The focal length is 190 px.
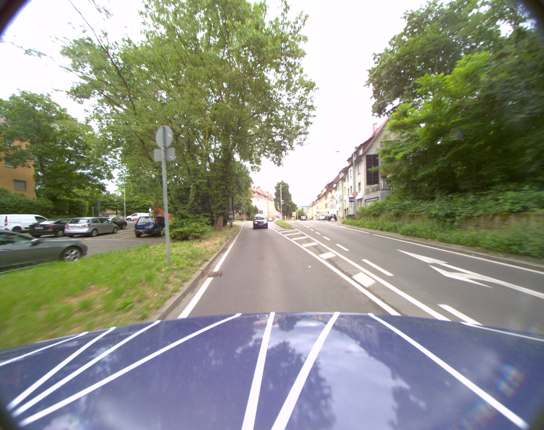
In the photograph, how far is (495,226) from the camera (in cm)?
724

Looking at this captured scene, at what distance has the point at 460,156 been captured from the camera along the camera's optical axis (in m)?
10.3

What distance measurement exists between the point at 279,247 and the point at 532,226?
8.38m

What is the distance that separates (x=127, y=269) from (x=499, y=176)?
588 inches

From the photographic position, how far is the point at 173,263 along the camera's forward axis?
583 cm

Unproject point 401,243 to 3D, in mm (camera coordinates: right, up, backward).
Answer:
(6151, -1281, -9162)

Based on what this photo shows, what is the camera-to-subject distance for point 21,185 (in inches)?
987

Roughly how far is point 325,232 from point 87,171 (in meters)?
31.6

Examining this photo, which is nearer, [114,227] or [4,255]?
[4,255]

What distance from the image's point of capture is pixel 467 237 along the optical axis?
7466mm

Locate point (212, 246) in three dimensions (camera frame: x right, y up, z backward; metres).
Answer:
(-2.98, -1.43, -9.41)

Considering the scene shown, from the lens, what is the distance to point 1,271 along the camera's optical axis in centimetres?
513

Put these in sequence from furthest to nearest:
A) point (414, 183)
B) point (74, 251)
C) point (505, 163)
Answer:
point (414, 183)
point (505, 163)
point (74, 251)

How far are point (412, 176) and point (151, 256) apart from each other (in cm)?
1931

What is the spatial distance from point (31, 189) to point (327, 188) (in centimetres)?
6788

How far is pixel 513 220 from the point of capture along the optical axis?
6682 mm

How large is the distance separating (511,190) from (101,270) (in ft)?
50.6

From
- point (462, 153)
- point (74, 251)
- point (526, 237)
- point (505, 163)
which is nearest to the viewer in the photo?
point (526, 237)

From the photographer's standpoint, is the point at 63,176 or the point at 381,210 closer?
the point at 381,210

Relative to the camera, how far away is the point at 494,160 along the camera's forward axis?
874 centimetres

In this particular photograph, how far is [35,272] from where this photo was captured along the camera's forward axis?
214 inches

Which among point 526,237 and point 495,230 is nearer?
point 526,237

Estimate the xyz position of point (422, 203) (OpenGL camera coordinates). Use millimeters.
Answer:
(10439, 948, -13317)
